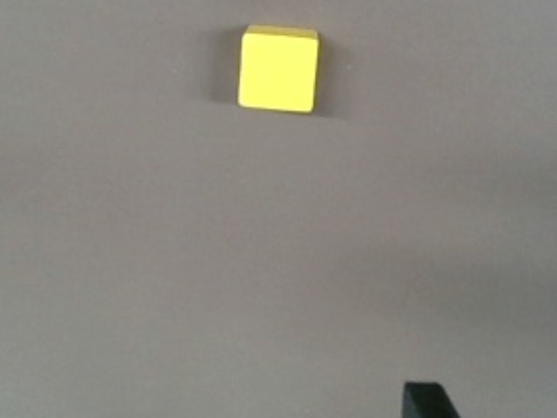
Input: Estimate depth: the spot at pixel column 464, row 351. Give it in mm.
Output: About 626 mm
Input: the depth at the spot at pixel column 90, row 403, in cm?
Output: About 66.2 cm
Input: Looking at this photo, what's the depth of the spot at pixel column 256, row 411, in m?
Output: About 0.656 m
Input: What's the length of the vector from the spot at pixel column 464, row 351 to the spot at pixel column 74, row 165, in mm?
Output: About 338 mm
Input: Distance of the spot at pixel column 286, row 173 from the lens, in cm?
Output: About 58.0 cm
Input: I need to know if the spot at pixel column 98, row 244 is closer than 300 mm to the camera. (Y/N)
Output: N
